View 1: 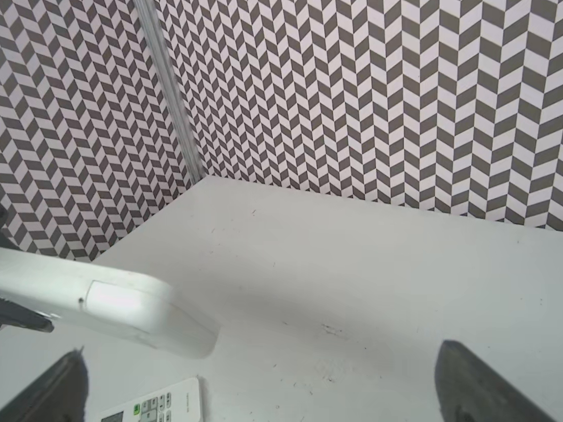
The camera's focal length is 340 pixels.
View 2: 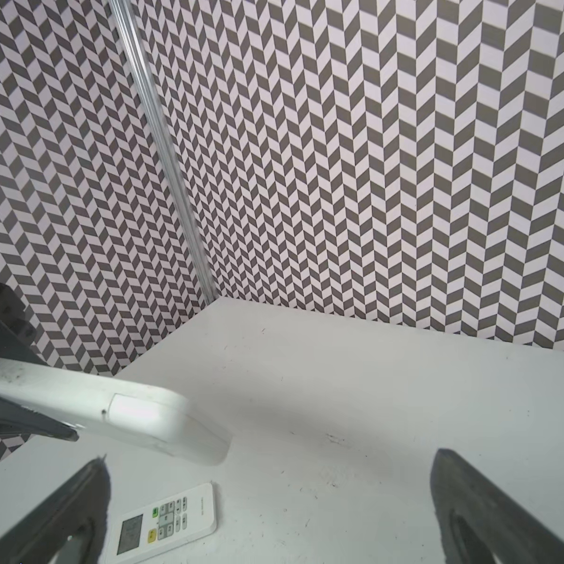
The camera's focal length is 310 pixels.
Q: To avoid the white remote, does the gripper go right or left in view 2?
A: right
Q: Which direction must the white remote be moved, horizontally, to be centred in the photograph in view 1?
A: right
